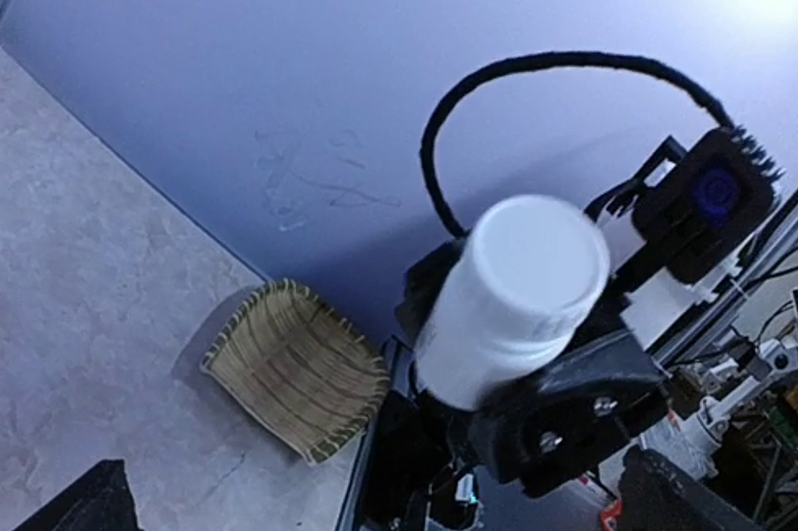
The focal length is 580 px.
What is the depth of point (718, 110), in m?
0.191
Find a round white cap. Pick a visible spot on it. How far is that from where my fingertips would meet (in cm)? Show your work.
Where the fingertips would meet: pixel (376, 493), depth ≈ 9.4 cm
Round white cap: pixel (540, 257), depth ≈ 11.1 cm
Forward = object depth - fingertip depth = 11.1 - 9.4 = 1.7 cm
Right of the fingertips ≈ 3.3 cm
Down from the fingertips ≈ -4.1 cm
Total distance = √(forward² + right² + down²) = √(1.7² + 3.3² + (-4.1)²) = 5.5 cm
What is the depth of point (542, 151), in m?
0.645
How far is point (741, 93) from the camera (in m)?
0.584
